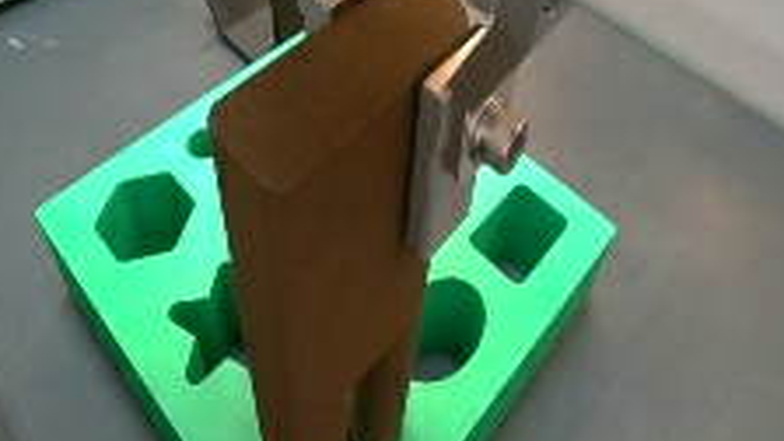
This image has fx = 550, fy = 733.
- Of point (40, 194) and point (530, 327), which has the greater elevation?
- It's point (530, 327).
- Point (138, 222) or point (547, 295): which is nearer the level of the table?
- It's point (138, 222).
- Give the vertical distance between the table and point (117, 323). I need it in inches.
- It's 2.0 inches up.
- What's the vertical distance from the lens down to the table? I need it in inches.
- It's 10.6 inches up.
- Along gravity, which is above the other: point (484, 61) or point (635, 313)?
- Point (484, 61) is higher.
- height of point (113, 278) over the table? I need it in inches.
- Its height is 2.0 inches.
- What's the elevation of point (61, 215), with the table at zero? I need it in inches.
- It's 2.0 inches up.
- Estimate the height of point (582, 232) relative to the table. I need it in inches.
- It's 2.0 inches up.
